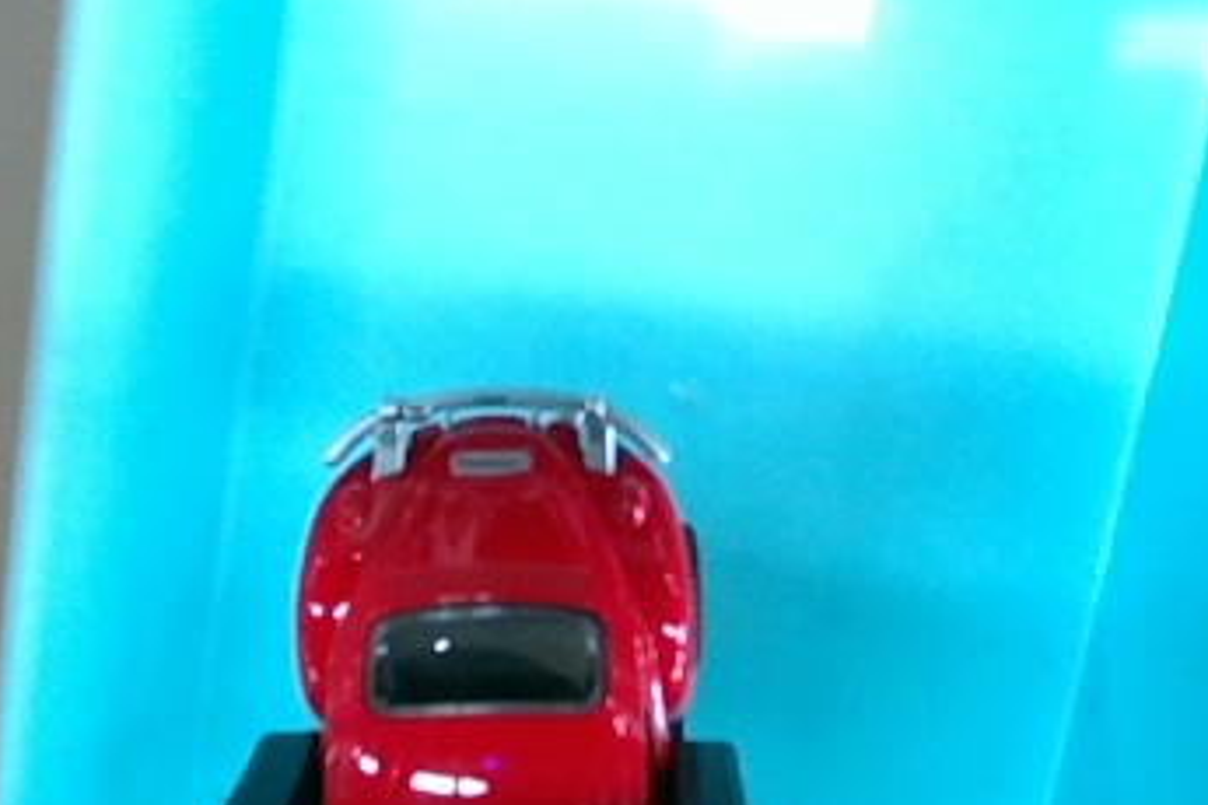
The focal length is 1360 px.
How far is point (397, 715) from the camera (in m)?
0.14
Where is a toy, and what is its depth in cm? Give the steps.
Location: (495, 743)
Endpoints: (320, 778), (674, 778)
Size in the image = 674 - 320 = 354 px
Real size: about 3.7 cm
Depth = focal length * real size / size in the image = 1360 * 3.7 / 354 = 14.2 cm
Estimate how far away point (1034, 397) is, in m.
0.33
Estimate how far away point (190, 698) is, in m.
0.34
